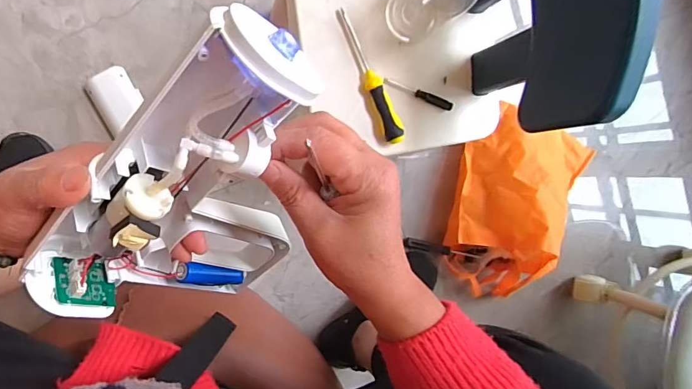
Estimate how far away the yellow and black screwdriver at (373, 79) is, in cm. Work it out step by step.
Edges: (340, 7), (397, 143)
Physical size across the line of sight ≈ 16.7 cm
Size in pixels = √((397 − 340)² + (143 − 7)²) = 147 px
Focal length ≈ 440 px
Distance from the camera = focal length × physical size ÷ size in pixels = 440 × 16.7 ÷ 147 = 50.0 cm
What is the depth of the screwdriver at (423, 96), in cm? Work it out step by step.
Edges: (385, 79), (452, 108)
Physical size across the line of sight ≈ 8.5 cm
Size in pixels = √((452 − 385)² + (108 − 79)²) = 73 px
Distance from the camera = focal length × physical size ÷ size in pixels = 440 × 8.5 ÷ 73 = 51.2 cm
